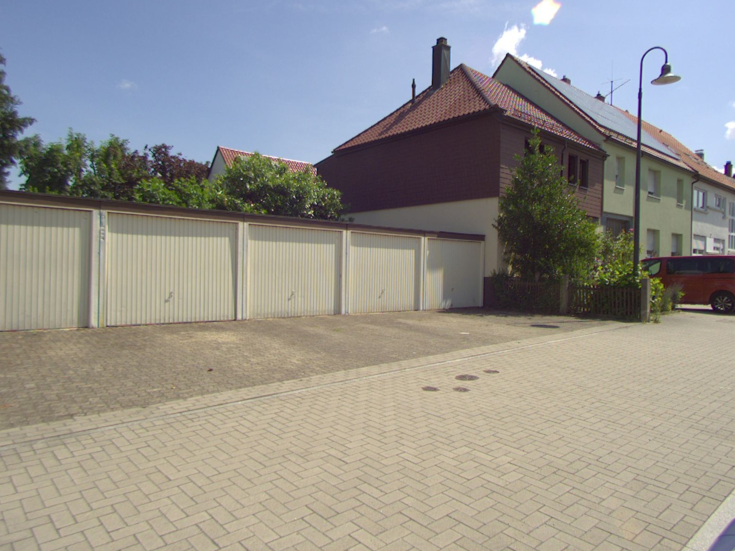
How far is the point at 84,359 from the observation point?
6.58 metres

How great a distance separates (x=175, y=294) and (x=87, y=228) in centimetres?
205

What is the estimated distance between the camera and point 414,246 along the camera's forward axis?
49.0ft

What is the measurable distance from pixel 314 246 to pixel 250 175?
22.2 ft

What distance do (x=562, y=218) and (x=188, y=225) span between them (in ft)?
35.1

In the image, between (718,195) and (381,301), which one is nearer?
(381,301)

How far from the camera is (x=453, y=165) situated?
18039mm

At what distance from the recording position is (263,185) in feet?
59.2

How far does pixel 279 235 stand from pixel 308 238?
823 mm

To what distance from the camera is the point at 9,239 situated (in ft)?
27.6

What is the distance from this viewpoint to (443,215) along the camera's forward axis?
18528 mm

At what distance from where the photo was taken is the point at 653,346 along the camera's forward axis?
918 cm

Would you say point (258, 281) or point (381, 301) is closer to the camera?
point (258, 281)

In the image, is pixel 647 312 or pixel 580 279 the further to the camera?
pixel 580 279

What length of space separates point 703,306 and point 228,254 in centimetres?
1689

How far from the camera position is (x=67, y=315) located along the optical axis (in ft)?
29.6

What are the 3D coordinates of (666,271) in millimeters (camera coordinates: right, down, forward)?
(10552, -153, 18070)

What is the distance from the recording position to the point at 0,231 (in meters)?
8.32

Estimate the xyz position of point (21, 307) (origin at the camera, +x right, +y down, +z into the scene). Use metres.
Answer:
(-6.05, 0.55, 8.55)

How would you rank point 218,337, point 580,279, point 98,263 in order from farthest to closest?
point 580,279 > point 98,263 > point 218,337

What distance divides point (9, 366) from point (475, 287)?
44.2ft

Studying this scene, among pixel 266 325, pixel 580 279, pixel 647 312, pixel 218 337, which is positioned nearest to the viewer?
pixel 218 337

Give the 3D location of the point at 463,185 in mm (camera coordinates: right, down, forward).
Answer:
(3359, -3071, 17725)
